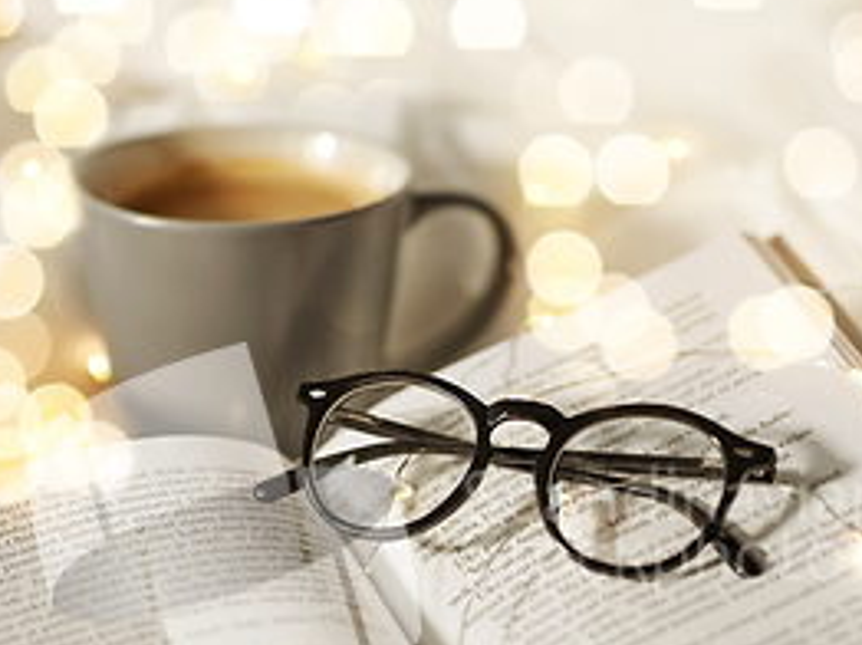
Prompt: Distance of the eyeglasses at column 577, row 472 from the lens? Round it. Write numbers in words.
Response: Forty centimetres.

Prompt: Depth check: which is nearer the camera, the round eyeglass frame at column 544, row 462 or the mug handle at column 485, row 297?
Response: The round eyeglass frame.

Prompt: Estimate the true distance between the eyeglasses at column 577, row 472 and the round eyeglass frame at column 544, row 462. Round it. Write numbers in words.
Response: One centimetre.

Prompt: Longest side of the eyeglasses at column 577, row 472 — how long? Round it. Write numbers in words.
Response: Thirteen centimetres.

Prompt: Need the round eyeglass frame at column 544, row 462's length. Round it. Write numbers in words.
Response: Twelve centimetres.

